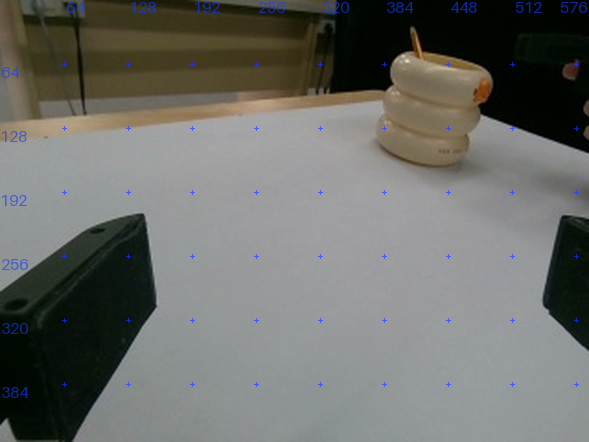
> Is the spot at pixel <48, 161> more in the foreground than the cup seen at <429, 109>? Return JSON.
{"result": true}
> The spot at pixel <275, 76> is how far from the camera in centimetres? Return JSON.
{"result_cm": 189.5}
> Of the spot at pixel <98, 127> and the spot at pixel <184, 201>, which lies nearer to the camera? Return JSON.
{"result": "spot at pixel <184, 201>"}
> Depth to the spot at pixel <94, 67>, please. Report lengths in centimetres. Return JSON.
{"result_cm": 140.8}
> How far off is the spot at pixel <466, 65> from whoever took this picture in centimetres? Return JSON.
{"result_cm": 42.2}
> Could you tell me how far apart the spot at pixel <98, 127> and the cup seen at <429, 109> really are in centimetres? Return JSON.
{"result_cm": 34.1}
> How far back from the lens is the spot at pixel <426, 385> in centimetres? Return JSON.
{"result_cm": 18.6}
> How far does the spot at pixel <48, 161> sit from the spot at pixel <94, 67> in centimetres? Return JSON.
{"result_cm": 129.8}
